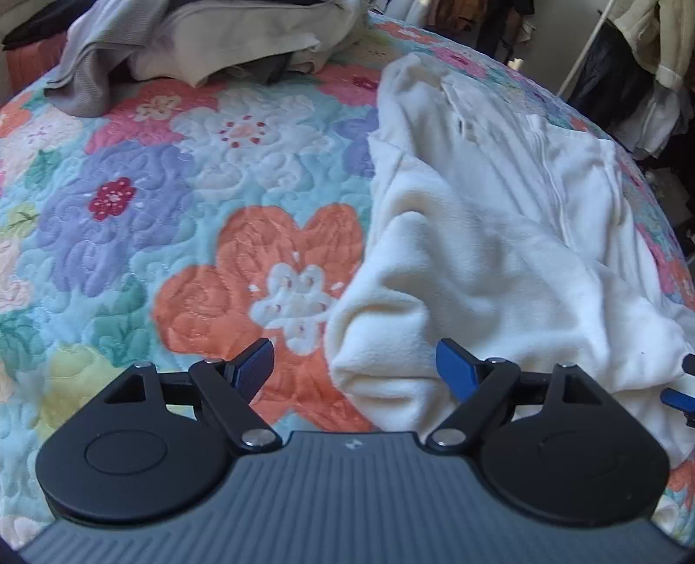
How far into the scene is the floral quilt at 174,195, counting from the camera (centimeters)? 23.8
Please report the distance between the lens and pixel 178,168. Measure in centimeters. 25.4
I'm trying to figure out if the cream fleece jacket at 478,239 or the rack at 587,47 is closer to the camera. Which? cream fleece jacket
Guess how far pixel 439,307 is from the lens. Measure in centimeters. 19.9
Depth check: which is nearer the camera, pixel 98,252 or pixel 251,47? pixel 98,252
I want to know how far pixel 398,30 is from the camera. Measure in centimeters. 68.6
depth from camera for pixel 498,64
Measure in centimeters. 75.0
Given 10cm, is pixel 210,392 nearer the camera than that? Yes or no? yes
